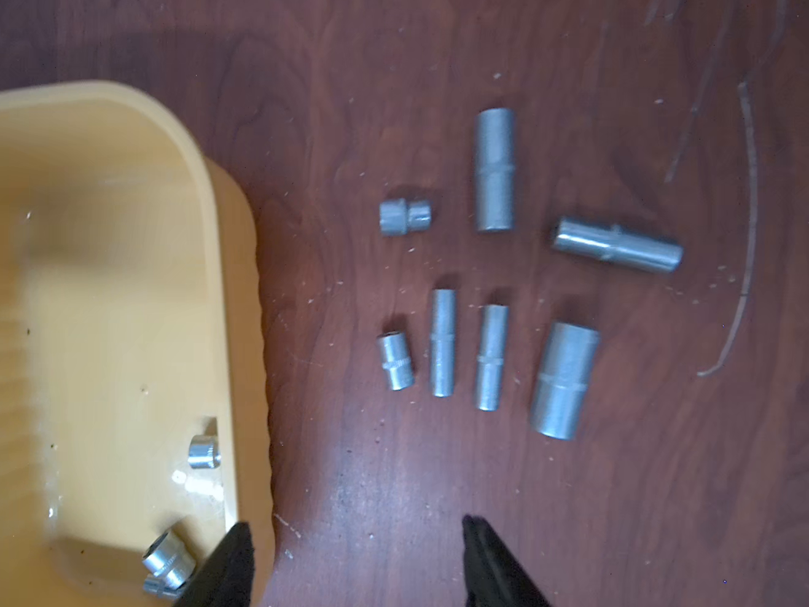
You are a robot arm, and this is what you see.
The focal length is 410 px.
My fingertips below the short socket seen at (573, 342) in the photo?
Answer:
Yes
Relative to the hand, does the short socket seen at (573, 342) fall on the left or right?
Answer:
Right
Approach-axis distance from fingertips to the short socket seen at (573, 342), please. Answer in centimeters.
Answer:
About 8.6 cm
